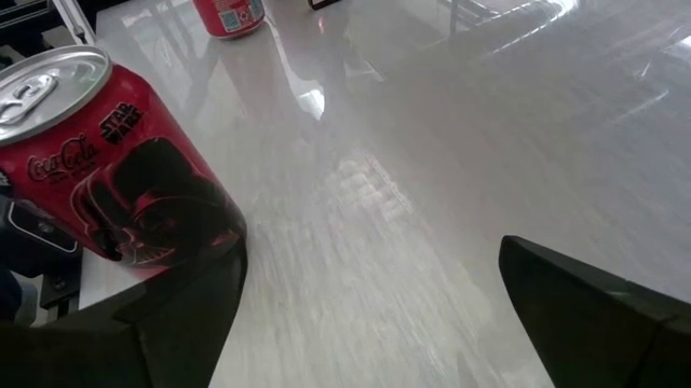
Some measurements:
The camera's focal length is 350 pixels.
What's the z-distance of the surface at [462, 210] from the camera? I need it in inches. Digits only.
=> 8.0
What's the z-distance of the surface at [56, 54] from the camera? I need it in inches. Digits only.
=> 5.2
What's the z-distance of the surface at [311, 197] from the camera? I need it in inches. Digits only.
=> 9.0
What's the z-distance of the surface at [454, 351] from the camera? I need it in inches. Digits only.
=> 6.3
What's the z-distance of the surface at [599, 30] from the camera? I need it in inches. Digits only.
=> 11.0
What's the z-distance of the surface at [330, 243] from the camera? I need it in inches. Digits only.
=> 8.1
